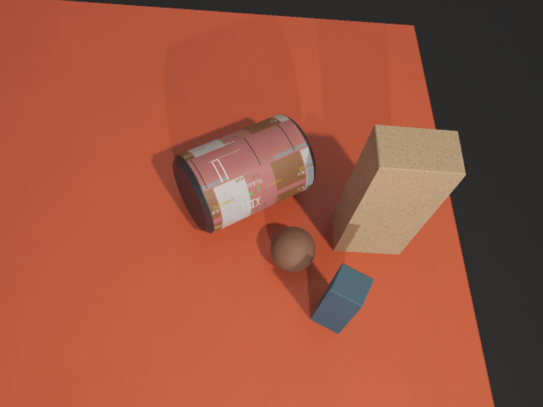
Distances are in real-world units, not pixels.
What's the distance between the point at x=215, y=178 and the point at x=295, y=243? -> 8.7 cm
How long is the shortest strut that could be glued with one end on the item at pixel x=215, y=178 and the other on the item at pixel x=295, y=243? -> 2.4 cm
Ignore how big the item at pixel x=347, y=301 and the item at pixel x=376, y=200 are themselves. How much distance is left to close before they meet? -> 4.6 cm
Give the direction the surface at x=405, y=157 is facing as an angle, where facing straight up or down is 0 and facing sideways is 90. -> 0 degrees
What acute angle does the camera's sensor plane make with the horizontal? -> 29 degrees
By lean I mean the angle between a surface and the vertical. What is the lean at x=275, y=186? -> 27 degrees
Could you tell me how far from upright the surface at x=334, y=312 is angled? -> 0 degrees
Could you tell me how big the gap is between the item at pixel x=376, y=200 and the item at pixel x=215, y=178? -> 2.7 cm
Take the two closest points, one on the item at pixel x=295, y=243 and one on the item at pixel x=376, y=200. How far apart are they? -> 2.2 cm
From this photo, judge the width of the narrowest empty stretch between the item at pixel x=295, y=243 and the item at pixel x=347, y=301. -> 2.5 cm
